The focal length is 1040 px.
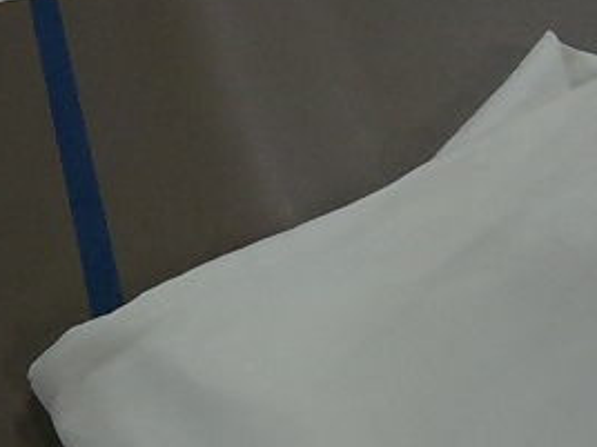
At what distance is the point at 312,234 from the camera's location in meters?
0.310

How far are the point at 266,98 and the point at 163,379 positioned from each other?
0.358 ft

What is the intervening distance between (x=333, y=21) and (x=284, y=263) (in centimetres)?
10.6

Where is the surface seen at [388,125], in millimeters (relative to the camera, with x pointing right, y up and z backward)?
(30, 33, -347)

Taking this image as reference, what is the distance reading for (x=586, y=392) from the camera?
0.967 ft

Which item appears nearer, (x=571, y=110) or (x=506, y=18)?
(x=571, y=110)

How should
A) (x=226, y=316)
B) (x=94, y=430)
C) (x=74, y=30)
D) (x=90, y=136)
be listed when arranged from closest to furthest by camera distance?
(x=94, y=430) < (x=226, y=316) < (x=90, y=136) < (x=74, y=30)

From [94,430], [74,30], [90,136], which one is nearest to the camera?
[94,430]

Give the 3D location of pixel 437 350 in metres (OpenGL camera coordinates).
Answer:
(0.040, -0.037, -0.302)

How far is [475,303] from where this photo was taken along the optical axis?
310 millimetres

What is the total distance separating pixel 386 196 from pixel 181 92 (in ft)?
0.276

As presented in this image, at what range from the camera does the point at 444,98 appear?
0.353 m

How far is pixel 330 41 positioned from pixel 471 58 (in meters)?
0.050

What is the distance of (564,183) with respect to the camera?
331 mm

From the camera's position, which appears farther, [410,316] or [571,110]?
[571,110]

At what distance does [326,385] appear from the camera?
29.6 centimetres

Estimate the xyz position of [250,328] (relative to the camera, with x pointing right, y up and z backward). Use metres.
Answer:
(-0.014, -0.030, -0.301)

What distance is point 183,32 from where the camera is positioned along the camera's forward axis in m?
0.364

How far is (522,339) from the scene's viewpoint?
0.304m

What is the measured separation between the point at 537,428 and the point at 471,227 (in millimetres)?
66

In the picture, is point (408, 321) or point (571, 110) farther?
point (571, 110)

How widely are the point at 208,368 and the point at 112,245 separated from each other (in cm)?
5.5

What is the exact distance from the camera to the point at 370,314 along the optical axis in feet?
1.009
